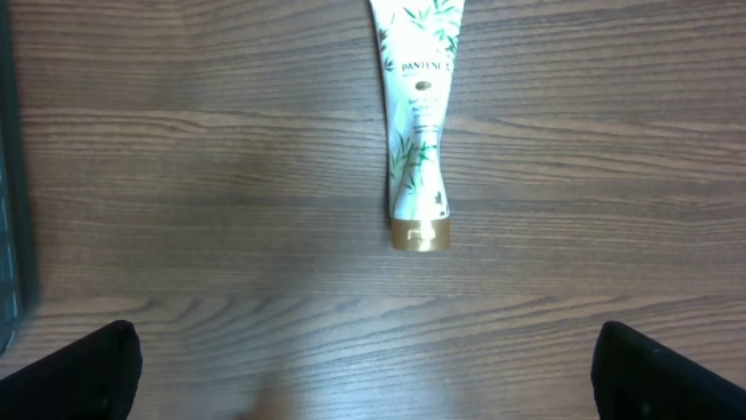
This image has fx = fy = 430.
<question>For alignment with the Pantene tube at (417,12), would you move the gripper left or right? Return JSON.</question>
<answer>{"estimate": "right"}</answer>
<question>How far past the fingertips, in the pointing direction, is the Pantene tube? Use centimetres. Return JSON.</question>
<answer>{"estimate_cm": 30.1}</answer>
<question>Does pointing the jaws straight at the Pantene tube require an upward or a downward shift in the gripper camera image? Return JSON.</question>
<answer>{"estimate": "up"}</answer>
